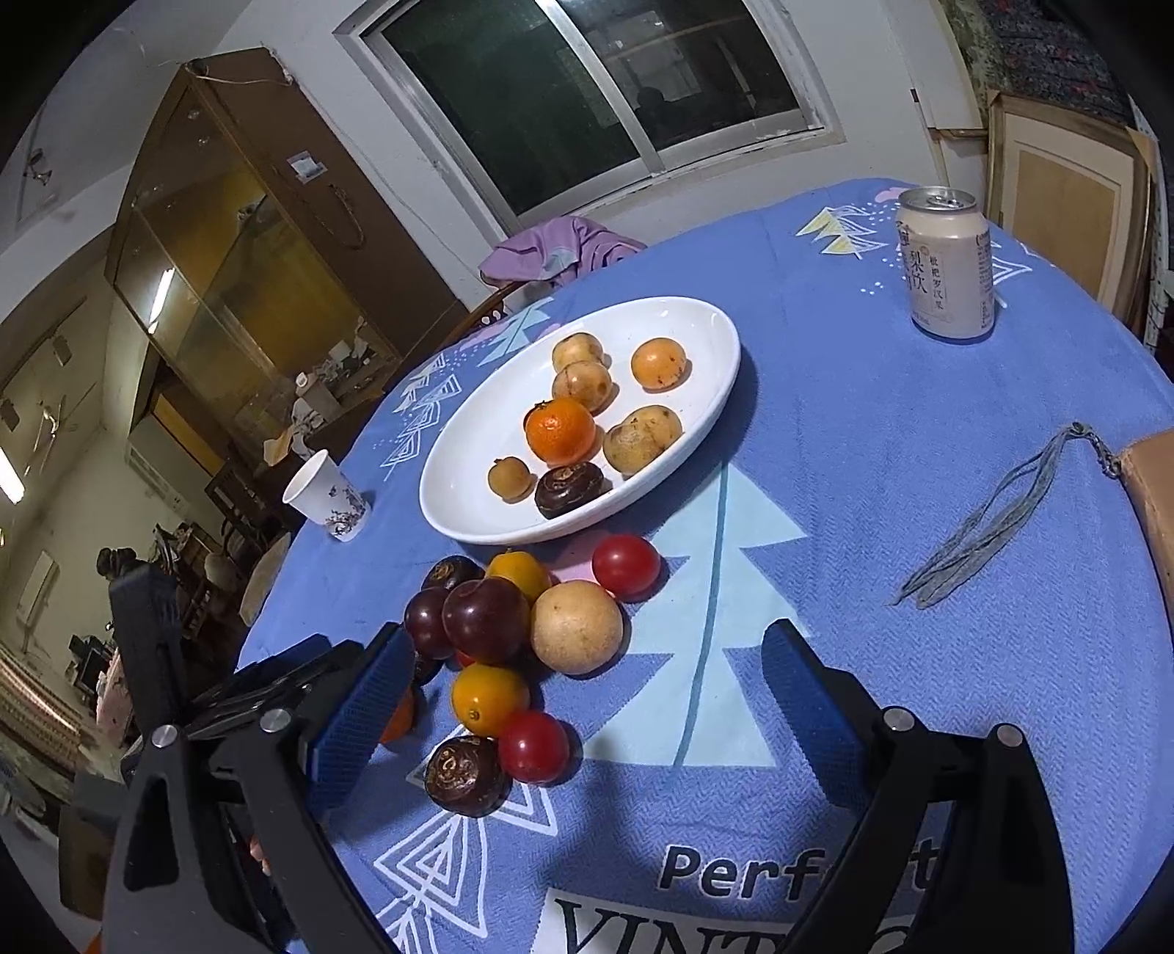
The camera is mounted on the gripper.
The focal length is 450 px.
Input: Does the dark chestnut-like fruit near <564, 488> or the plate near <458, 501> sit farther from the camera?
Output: The plate.
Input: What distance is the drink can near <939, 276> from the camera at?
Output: Approx. 18.0 cm.
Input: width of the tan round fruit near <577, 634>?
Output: Approx. 4.1 cm.
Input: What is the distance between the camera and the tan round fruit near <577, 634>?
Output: Approx. 19.1 cm.
